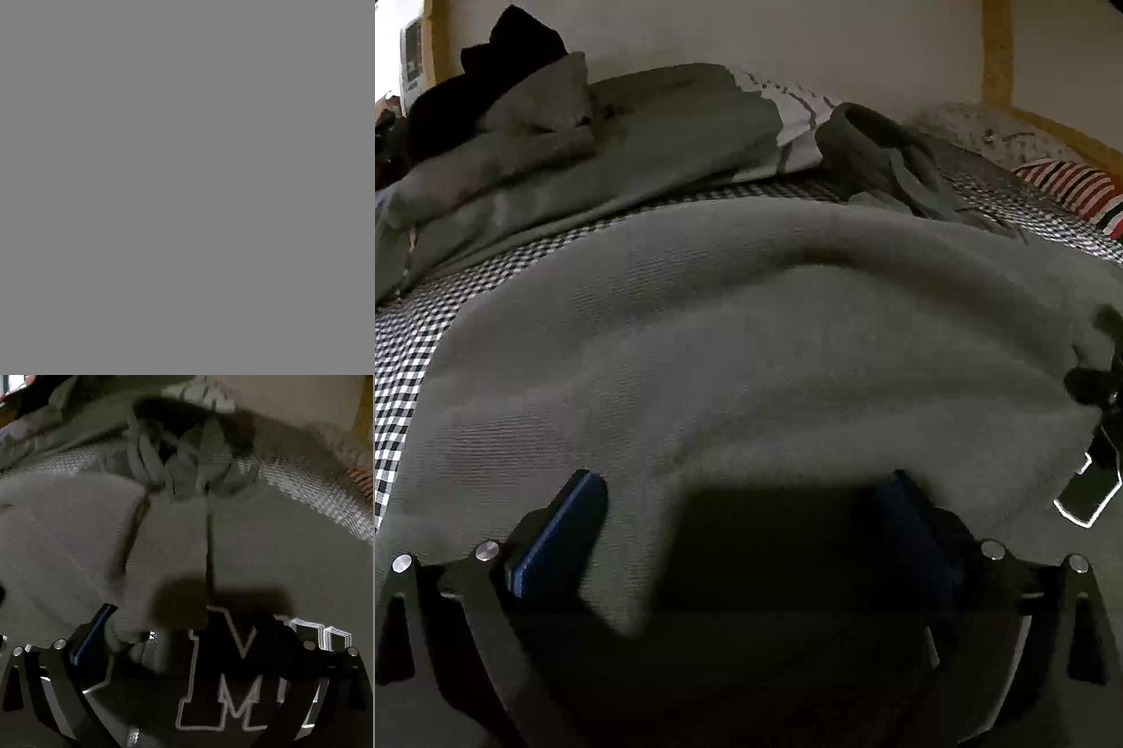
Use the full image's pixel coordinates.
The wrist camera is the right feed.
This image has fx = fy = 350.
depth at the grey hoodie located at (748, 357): 122 mm
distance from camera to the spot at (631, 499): 103 mm
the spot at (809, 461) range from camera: 109 mm
